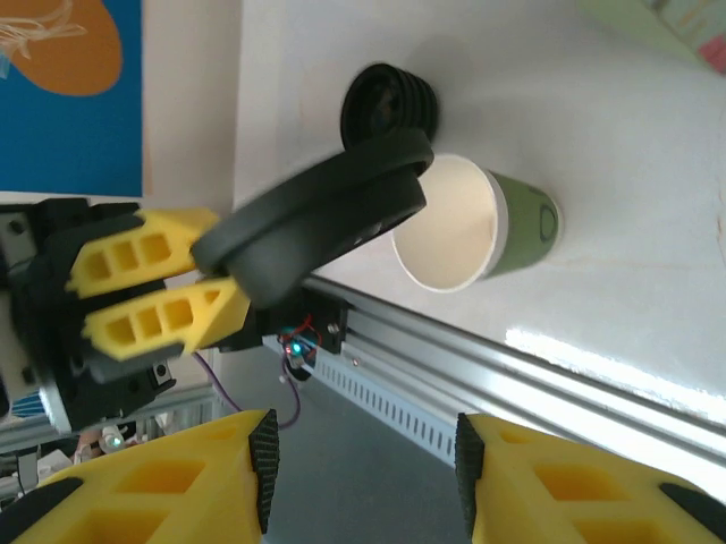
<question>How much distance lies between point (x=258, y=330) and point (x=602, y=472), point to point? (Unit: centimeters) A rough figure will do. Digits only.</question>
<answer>51</answer>
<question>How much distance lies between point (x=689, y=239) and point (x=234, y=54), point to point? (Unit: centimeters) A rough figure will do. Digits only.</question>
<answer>78</answer>
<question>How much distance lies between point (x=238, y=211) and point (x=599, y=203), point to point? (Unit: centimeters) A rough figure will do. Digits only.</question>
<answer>27</answer>
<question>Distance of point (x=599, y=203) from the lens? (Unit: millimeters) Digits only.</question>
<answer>314</answer>
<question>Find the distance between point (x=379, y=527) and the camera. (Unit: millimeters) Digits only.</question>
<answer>520</answer>
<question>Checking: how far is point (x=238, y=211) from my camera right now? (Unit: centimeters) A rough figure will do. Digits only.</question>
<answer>14</answer>
